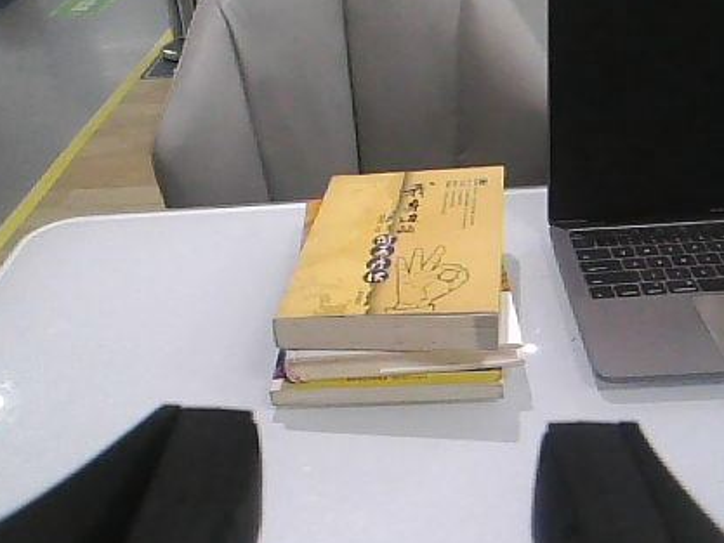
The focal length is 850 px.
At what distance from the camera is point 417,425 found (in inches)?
21.34

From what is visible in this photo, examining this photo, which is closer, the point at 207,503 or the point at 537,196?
the point at 207,503

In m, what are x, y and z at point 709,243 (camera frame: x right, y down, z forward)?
(0.280, -0.022, 0.676)

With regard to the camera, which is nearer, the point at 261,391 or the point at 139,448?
the point at 139,448

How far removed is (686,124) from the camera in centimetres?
68.9

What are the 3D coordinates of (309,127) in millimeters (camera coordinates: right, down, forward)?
(-65, -180, 1068)

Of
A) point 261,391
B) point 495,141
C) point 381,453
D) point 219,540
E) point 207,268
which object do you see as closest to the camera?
point 219,540

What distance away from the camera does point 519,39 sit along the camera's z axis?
99.7cm

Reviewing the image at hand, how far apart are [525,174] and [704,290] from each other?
416 mm

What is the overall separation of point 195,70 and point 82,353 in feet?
1.501

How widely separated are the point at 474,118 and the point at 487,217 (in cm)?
43.9

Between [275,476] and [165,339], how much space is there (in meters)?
0.180

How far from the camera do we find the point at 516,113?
99.0cm

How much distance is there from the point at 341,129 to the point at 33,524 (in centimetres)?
102.2

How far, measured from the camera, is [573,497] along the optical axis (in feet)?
0.303

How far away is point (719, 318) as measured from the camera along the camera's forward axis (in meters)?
0.592

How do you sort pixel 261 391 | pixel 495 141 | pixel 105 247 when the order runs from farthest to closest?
1. pixel 495 141
2. pixel 105 247
3. pixel 261 391

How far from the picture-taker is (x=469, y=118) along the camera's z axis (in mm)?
1039

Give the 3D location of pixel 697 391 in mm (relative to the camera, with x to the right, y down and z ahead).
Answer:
(217, 78, 543)

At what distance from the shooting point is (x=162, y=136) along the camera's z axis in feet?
3.175

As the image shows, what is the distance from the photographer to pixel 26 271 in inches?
29.94

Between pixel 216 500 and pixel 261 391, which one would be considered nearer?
pixel 216 500

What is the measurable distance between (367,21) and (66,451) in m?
0.677
